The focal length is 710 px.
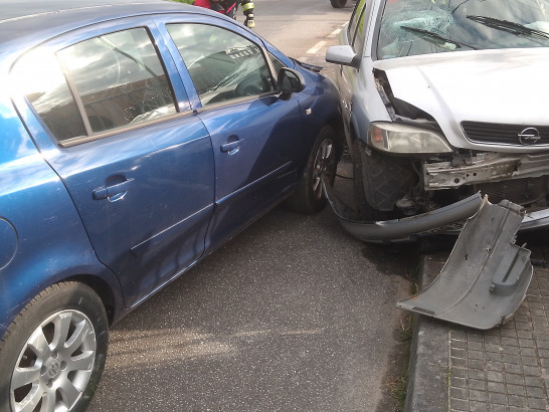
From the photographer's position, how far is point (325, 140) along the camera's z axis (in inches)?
202

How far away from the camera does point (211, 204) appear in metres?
3.74

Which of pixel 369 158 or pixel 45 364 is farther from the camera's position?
pixel 369 158

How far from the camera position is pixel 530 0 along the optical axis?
17.7 feet

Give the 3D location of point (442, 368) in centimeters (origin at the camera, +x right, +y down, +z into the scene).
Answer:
(74, 71, 318)

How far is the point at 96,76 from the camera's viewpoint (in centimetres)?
310

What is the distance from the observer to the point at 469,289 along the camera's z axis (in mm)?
3787

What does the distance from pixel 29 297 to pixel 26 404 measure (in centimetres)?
42

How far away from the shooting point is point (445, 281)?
388 cm

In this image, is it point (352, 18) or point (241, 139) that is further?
point (352, 18)

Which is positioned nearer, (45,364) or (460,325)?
(45,364)

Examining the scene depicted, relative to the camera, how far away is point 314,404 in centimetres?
316

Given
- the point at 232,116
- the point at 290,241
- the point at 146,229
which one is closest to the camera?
the point at 146,229

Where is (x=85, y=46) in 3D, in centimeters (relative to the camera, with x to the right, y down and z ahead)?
(-84, -71, 310)

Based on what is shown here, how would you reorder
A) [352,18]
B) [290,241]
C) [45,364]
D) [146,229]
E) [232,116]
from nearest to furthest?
[45,364], [146,229], [232,116], [290,241], [352,18]

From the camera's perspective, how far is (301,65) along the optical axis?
534 cm

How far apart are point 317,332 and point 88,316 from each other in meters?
1.32

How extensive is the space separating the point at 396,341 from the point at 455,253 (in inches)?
25.7

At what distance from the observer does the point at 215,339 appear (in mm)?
3656

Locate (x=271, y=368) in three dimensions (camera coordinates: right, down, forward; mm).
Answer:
(-13, 767, 3403)

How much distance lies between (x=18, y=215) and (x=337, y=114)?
3.11m

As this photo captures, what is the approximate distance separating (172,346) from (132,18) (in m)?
1.64

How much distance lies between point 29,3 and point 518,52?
3.14 m
